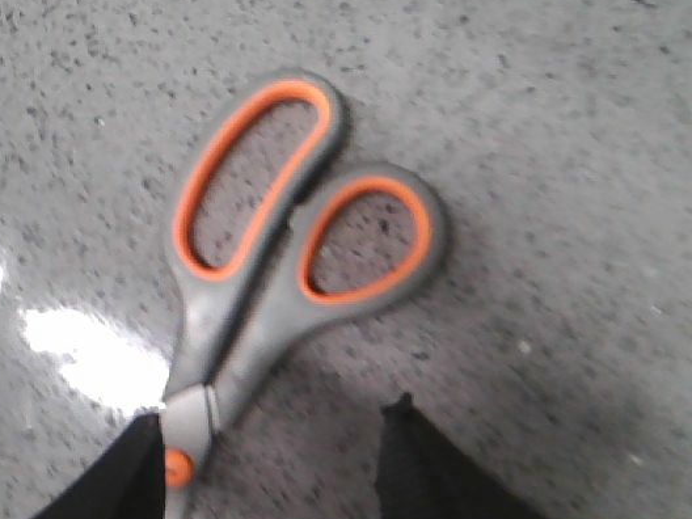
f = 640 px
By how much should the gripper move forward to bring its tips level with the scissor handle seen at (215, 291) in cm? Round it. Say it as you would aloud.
Eight centimetres

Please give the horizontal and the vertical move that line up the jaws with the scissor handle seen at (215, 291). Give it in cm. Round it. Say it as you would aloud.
Left by two centimetres / up by zero centimetres

